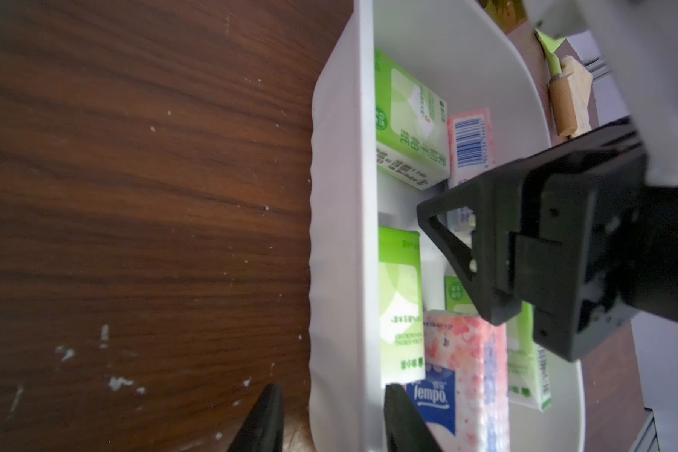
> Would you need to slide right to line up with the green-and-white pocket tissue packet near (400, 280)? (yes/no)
yes
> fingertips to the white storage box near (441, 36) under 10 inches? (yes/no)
yes
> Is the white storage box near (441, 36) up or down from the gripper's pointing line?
up
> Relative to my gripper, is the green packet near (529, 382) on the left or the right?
right
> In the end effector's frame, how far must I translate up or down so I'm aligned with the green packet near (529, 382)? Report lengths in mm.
42 millimetres down
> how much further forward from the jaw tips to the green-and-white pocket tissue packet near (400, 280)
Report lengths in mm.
approximately 44 millimetres
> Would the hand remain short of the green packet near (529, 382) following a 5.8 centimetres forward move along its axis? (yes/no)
no
